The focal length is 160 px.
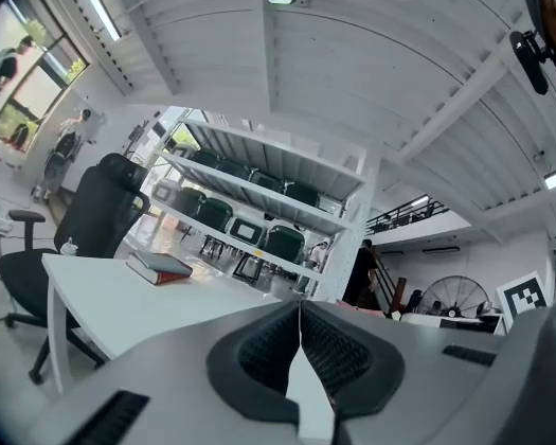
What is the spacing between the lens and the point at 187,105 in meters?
2.39

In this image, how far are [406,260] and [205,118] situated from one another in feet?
32.79

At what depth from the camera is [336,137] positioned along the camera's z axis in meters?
1.98

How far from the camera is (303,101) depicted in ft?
6.28

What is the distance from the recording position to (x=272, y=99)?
76.76 inches

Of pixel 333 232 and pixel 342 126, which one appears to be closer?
pixel 333 232

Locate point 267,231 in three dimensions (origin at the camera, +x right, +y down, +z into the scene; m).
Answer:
(-0.090, 0.076, 1.352)

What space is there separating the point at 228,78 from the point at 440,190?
369.5cm

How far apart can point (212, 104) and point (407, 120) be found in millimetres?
2953

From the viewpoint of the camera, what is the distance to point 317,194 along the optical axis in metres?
1.36

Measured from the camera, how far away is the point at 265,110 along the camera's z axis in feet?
7.04

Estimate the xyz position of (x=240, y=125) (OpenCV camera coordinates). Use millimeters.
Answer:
(-1572, -3898, 5926)

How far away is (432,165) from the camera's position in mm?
1716

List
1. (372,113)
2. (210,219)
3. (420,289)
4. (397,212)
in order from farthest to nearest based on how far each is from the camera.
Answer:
(397,212), (420,289), (372,113), (210,219)

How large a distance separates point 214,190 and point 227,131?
73.9cm

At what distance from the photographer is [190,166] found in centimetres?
132.5

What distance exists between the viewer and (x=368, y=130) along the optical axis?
6.159 ft

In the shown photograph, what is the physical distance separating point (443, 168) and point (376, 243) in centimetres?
448.3

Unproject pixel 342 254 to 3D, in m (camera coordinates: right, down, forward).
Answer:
(0.515, 0.263, 1.206)

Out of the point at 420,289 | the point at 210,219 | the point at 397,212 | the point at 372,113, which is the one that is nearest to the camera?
the point at 210,219

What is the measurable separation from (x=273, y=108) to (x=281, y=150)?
1.29 metres

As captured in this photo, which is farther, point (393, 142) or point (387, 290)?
point (387, 290)

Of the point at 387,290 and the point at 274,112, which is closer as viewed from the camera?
the point at 274,112
